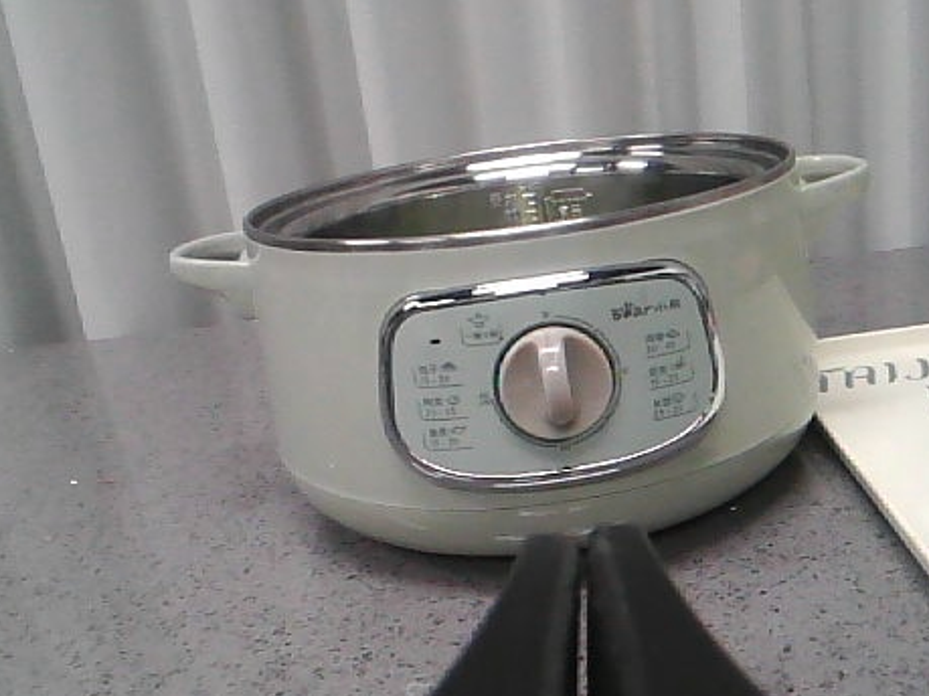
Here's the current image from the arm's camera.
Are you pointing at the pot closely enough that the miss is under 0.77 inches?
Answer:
Nope.
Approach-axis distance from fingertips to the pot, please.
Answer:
That'd be 8.0 inches.
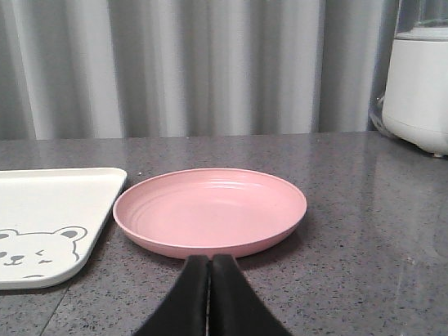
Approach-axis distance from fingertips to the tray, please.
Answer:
That'd be 10.9 inches.
